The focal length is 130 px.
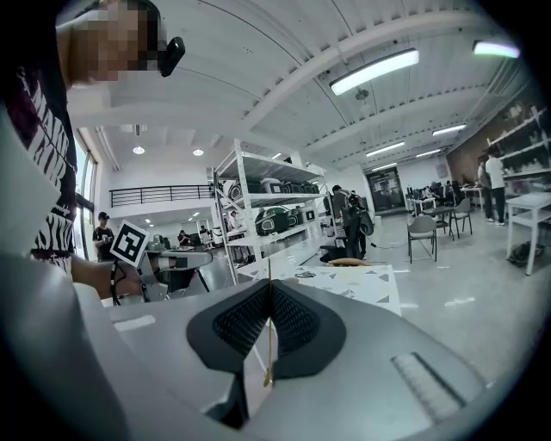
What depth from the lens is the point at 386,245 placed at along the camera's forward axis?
7.875 feet

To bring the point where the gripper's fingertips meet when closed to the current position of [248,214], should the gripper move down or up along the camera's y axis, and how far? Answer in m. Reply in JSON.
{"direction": "up", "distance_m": 0.071}

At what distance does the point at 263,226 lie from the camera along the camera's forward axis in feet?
4.558

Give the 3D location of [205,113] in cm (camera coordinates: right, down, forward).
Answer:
(-97.6, -146.9, 142.2)

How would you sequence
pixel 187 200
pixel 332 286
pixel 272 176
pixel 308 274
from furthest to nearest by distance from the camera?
1. pixel 187 200
2. pixel 272 176
3. pixel 308 274
4. pixel 332 286

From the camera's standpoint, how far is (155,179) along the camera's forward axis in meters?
4.706

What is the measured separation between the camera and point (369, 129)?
7.938ft

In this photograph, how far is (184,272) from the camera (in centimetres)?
23.3

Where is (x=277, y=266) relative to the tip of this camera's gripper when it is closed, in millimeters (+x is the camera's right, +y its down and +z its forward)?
(43, 492, 1271)

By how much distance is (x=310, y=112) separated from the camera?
1.893 m

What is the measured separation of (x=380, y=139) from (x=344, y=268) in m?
4.318

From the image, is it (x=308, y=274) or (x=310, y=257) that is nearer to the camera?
(x=308, y=274)

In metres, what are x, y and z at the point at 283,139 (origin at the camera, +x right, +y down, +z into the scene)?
(0.199, -1.655, 2.552)

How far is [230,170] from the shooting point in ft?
4.556

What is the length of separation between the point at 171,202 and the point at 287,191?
6.436 metres

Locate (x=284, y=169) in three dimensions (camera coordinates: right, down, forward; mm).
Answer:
(137, -649, 1701)

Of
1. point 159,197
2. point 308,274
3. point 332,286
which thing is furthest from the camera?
point 159,197

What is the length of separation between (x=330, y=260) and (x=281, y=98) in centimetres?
229.0

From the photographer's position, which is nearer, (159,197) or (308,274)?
(308,274)

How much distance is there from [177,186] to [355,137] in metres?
7.401

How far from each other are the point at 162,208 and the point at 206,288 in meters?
5.733

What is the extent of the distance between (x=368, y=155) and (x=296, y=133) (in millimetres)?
2362

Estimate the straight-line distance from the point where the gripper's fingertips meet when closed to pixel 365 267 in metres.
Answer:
0.872

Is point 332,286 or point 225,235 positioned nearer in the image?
point 332,286

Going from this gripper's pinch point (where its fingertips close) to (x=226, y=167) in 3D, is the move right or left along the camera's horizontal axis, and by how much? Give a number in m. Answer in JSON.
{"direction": "left", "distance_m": 0.506}

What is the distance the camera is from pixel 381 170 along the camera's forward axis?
4.193 m

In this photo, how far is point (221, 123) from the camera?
5.328 ft
